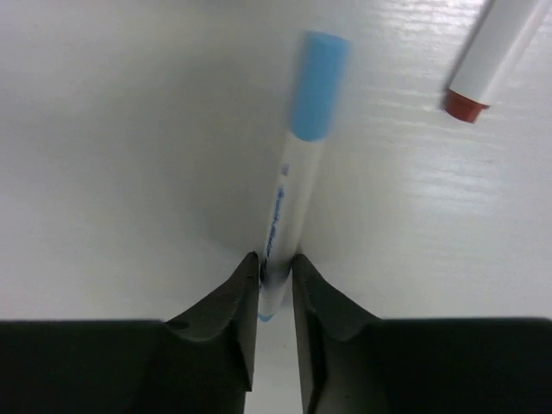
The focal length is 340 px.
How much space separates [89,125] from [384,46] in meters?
0.10

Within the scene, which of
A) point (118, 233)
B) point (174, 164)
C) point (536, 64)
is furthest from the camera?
point (118, 233)

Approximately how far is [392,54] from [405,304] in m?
0.11

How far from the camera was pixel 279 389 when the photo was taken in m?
0.20

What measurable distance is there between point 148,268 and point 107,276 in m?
0.03

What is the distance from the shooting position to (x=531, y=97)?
0.336 ft

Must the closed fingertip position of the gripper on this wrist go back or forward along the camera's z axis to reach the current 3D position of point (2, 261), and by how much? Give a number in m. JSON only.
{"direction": "forward", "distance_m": 0.021}

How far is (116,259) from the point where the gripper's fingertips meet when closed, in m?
0.08

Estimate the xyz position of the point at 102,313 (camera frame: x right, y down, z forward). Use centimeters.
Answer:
(-9.8, 5.6, 18.3)

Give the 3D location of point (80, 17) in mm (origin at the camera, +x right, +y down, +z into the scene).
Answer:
(-63, -60, 104)

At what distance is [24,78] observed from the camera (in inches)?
4.60

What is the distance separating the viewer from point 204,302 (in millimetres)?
92

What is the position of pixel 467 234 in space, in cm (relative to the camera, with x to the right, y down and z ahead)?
(7.2, 0.9, 13.1)

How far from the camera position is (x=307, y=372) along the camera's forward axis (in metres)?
0.10

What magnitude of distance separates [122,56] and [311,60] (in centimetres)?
6.1

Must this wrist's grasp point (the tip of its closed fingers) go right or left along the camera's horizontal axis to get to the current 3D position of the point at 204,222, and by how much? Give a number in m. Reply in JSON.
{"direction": "left", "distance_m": 0.030}

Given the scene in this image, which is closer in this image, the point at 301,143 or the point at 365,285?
the point at 301,143

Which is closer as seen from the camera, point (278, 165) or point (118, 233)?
point (278, 165)

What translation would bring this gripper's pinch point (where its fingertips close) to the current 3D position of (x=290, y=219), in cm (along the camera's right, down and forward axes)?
(0.6, -1.8, -1.6)

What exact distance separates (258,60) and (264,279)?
3.58 inches

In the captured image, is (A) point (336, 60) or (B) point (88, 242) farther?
(B) point (88, 242)

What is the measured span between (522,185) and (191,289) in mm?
144

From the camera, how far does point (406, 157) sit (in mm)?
117

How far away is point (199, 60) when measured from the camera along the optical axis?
0.11m

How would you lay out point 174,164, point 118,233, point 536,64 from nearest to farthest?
point 536,64
point 174,164
point 118,233

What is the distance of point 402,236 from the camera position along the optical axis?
13.5 cm

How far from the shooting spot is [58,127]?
0.412 ft
